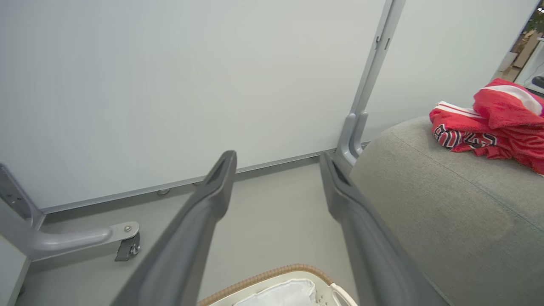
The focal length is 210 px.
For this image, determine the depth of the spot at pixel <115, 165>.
roughly 51 centimetres
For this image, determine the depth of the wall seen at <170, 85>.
roughly 46 centimetres
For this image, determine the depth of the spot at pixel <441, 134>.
roughly 40 centimetres
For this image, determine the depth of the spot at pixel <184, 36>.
roughly 42 centimetres
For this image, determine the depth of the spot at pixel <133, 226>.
roughly 49 centimetres
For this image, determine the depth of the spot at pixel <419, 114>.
roughly 99 centimetres
